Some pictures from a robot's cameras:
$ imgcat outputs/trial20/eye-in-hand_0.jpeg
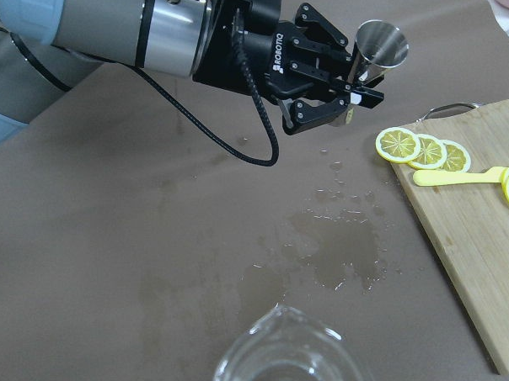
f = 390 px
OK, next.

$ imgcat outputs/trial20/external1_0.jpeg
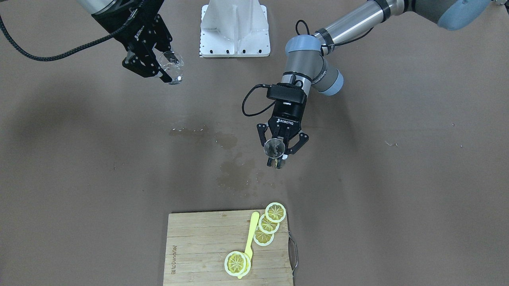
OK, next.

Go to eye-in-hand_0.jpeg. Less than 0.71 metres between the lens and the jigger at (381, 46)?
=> yes
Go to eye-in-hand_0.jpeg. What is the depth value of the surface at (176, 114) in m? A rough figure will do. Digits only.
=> 0.59
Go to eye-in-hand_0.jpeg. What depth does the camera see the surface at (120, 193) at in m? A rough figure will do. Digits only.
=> 0.53
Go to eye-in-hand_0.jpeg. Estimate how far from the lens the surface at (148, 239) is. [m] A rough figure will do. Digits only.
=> 0.50
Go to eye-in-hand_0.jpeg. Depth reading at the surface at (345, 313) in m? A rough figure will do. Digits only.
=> 0.46
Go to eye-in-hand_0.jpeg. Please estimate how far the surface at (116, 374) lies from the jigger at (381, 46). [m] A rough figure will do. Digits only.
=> 0.43
